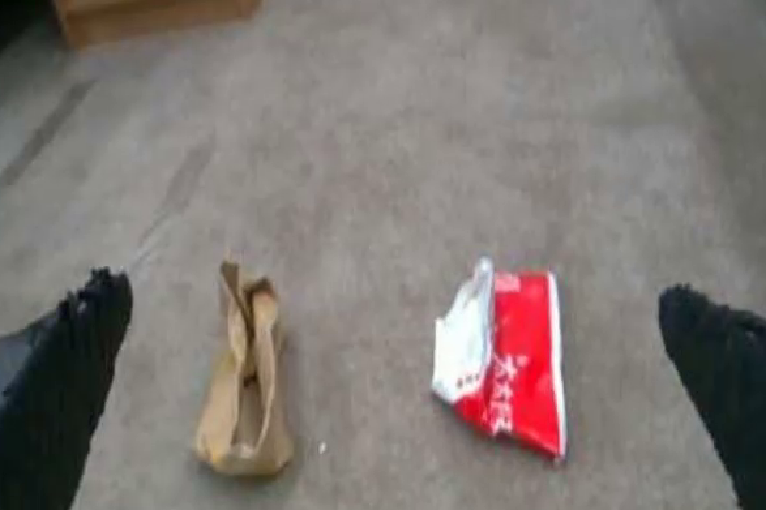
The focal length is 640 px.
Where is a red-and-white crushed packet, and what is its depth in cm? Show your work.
Position in the image: (496, 341)
Edges: (435, 360), (560, 360)
Size in the image = 560 - 435 = 125 px
Physical size ≈ 10.3 cm
Depth = focal length · physical size / size in the image = 640 · 10.3 / 125 = 52.7 cm
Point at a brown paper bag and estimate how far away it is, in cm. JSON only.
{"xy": [240, 438], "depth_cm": 50.1}
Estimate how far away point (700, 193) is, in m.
0.623
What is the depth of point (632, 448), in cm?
47.0
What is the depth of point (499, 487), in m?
0.474
